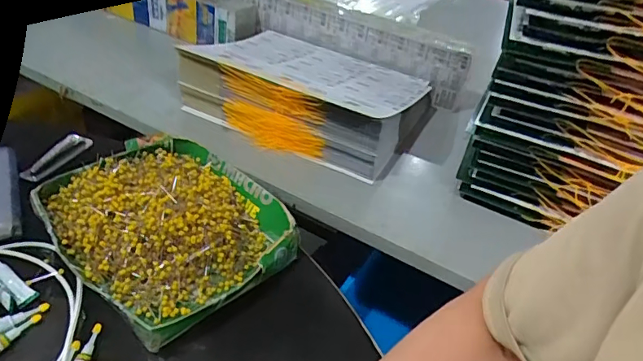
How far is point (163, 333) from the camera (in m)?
0.536
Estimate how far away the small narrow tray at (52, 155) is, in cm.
66.1
